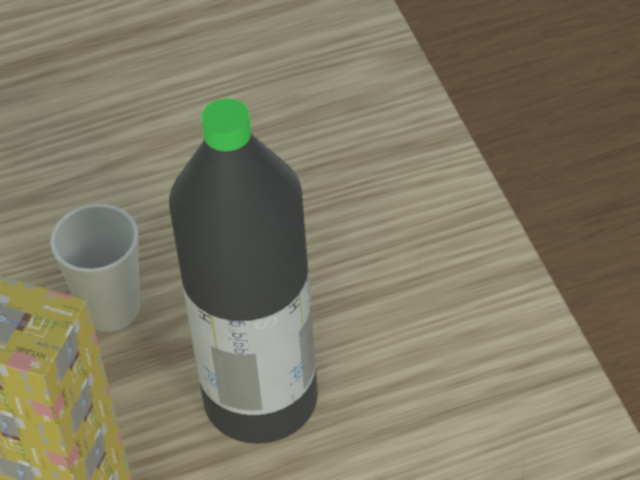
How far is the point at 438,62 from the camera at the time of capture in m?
2.624

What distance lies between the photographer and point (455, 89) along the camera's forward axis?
258.7cm

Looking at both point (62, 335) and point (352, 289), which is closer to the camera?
point (62, 335)

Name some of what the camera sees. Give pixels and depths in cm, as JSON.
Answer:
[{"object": "bottle", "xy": [245, 280], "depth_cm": 111.2}]

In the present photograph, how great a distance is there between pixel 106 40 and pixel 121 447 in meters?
0.540

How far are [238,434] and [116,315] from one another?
0.468 ft

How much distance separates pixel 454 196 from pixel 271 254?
13.54 inches

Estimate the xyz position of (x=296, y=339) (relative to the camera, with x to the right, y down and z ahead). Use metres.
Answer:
(-0.016, 0.070, 1.190)

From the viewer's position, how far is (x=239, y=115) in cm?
105.2

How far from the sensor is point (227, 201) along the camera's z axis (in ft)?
3.521

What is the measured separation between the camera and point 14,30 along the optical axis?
1.557 metres

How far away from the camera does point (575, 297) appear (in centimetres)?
233.0

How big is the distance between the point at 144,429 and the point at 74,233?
0.162 metres

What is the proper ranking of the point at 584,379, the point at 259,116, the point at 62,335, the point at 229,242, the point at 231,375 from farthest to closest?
the point at 259,116, the point at 584,379, the point at 231,375, the point at 229,242, the point at 62,335

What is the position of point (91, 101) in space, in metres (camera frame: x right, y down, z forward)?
(-0.201, -0.122, 1.497)

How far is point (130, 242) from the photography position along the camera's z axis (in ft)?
4.300

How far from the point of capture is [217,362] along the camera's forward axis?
3.921 ft

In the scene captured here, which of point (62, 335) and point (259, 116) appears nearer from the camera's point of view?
point (62, 335)
